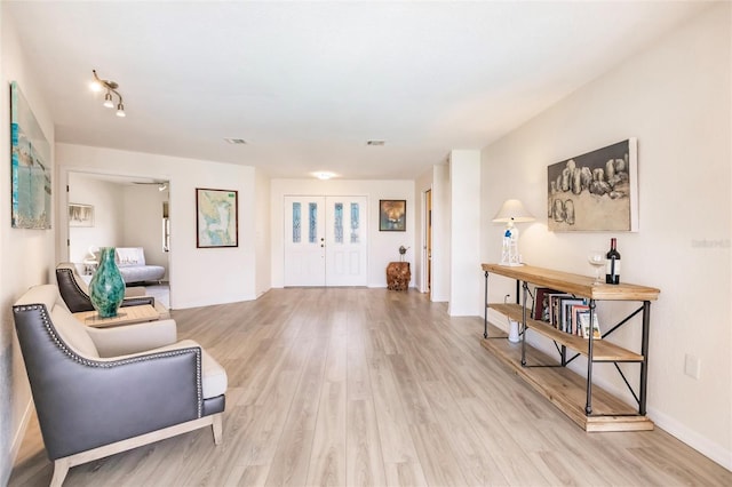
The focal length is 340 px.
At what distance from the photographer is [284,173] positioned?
6.47 metres

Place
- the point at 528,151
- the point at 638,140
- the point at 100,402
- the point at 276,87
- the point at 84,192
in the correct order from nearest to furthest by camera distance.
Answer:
1. the point at 100,402
2. the point at 638,140
3. the point at 276,87
4. the point at 528,151
5. the point at 84,192

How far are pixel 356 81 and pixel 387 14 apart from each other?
791mm

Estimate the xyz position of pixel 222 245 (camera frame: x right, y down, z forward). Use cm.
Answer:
(-233, 3, 559)

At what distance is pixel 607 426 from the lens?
204cm

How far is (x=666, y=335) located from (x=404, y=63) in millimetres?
2323

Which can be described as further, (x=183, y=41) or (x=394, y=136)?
(x=394, y=136)

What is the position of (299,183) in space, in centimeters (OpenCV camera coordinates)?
(-142, -127, 728)

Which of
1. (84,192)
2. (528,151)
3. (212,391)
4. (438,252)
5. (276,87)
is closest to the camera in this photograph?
(212,391)

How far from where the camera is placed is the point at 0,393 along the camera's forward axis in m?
1.57

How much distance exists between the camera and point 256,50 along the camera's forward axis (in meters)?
2.15

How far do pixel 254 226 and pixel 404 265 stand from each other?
3.03 meters

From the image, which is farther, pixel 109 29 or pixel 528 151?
pixel 528 151

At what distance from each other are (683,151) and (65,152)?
6197 mm

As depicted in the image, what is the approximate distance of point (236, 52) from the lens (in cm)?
216

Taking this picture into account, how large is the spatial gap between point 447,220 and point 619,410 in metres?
3.50

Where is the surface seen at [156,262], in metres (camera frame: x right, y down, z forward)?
(-4.87, 0.44, 7.98)

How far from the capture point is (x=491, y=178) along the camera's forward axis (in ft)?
14.4

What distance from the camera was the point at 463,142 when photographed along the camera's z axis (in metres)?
4.29

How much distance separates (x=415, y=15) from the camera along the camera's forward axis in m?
1.80

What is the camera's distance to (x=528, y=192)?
353 centimetres

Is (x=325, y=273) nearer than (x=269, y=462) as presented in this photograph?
No

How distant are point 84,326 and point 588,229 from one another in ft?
11.3
